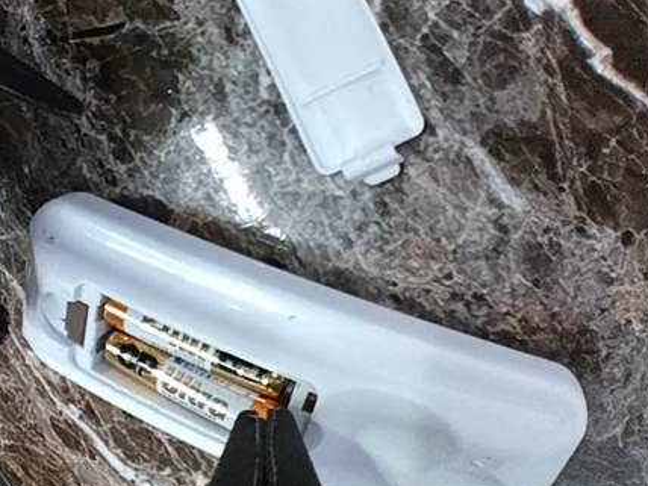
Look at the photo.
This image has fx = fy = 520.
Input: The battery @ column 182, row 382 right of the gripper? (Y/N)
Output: N.
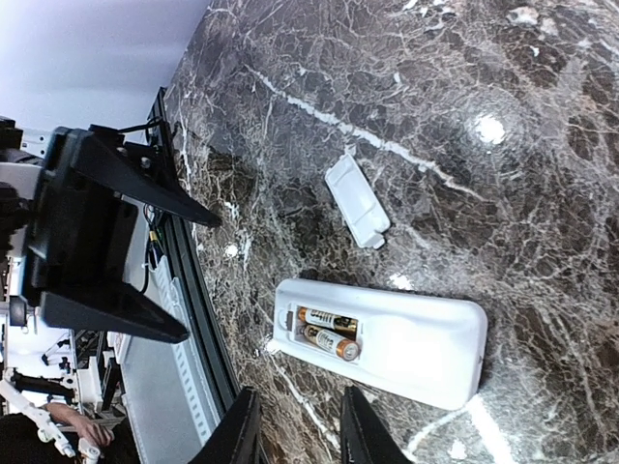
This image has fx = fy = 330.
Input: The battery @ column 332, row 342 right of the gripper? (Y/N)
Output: Y.
